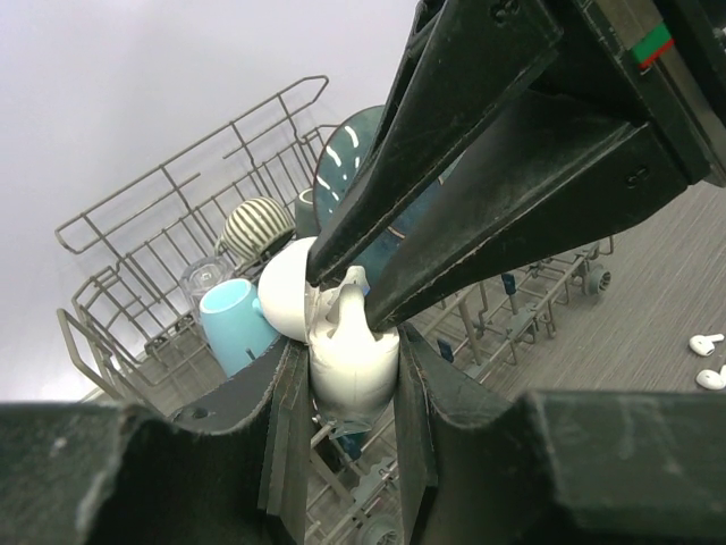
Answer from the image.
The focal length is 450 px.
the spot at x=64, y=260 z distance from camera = 58.0 cm
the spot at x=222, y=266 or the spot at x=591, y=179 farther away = The spot at x=222, y=266
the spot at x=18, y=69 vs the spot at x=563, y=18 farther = The spot at x=18, y=69
